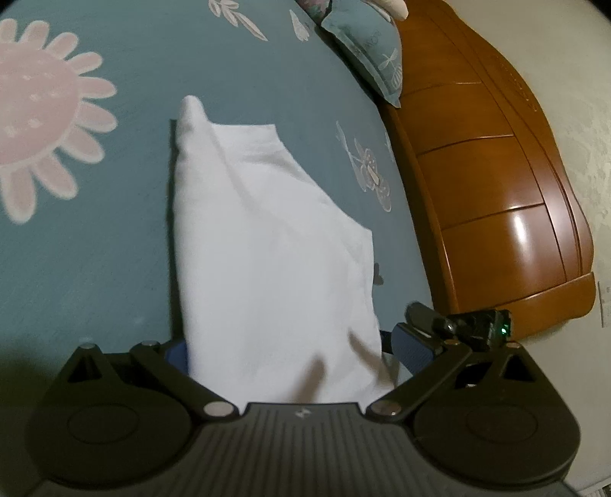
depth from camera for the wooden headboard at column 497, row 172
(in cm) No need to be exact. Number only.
73
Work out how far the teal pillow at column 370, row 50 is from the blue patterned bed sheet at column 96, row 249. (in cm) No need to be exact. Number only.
88
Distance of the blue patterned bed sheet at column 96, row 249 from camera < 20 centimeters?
yes
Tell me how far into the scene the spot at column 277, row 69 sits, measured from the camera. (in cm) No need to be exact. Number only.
31
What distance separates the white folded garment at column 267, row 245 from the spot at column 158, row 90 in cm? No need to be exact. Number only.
13
